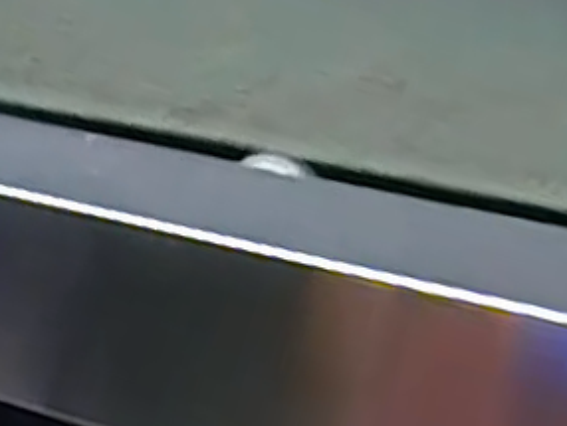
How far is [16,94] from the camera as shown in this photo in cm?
41.1

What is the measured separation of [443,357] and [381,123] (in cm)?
28.4

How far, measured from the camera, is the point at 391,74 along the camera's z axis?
0.43m

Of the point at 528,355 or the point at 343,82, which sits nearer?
the point at 343,82

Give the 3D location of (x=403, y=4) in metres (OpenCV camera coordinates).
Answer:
(0.050, -0.087, 0.477)

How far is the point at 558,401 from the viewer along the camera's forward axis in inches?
25.61

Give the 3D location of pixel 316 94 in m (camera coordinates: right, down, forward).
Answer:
(0.012, -0.044, 0.417)

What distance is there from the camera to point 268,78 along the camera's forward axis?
0.43 meters

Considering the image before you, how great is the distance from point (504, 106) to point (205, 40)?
0.12 metres

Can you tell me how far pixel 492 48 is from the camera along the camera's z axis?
44.7 centimetres

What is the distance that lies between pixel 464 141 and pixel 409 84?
1.63 inches

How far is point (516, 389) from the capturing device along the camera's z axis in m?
0.65

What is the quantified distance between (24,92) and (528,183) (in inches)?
7.16

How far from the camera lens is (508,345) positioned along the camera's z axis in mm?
654

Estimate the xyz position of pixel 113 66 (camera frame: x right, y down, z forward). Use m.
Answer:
(-0.066, -0.057, 0.435)

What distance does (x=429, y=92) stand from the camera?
0.42 meters

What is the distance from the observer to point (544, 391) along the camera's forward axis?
651 mm

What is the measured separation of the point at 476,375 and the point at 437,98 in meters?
0.28

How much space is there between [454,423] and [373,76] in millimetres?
289

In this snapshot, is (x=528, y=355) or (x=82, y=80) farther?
(x=528, y=355)
